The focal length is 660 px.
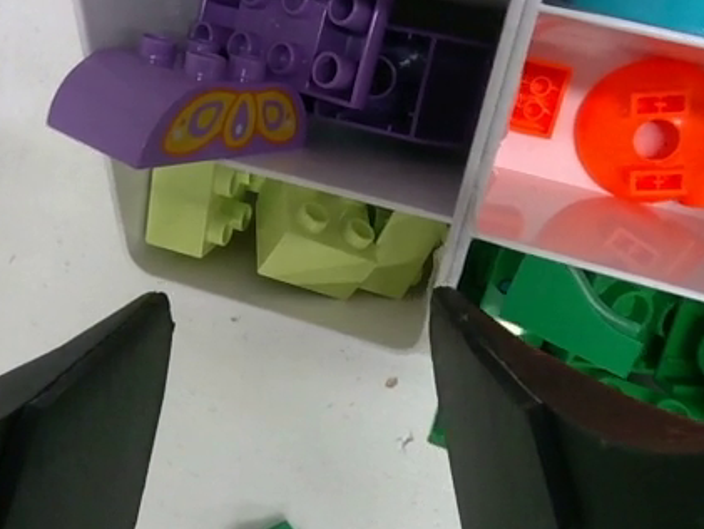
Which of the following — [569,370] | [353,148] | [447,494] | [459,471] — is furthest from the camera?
[447,494]

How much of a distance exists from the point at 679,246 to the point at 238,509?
22.6cm

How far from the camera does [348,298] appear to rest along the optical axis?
0.21 meters

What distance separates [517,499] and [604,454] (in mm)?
30

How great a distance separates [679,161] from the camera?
0.677 ft

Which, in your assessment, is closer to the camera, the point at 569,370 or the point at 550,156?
the point at 569,370

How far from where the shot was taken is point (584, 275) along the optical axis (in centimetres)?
15.9

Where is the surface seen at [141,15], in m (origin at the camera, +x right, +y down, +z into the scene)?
(-0.054, -0.064, 0.164)

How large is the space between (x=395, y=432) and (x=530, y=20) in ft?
0.66

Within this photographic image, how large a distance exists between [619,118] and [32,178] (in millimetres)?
234

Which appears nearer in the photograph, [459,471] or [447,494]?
[459,471]

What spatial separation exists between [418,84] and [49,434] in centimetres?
14.1

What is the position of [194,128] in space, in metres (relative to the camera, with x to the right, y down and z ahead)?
(-0.035, -0.030, 0.145)

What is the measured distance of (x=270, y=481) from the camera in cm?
30.2

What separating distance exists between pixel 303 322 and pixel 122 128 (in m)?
0.08

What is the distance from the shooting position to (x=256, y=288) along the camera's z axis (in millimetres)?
200

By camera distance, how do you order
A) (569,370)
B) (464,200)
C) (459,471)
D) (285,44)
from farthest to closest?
(285,44) > (464,200) > (459,471) > (569,370)

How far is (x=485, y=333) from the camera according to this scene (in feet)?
0.37

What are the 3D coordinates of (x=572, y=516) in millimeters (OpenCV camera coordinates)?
(22, 25, 69)

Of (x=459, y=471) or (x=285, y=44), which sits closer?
(x=459, y=471)

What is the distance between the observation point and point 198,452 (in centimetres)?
30.6

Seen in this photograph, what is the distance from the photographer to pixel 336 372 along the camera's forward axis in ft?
0.91

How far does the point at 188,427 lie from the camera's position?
0.30 m
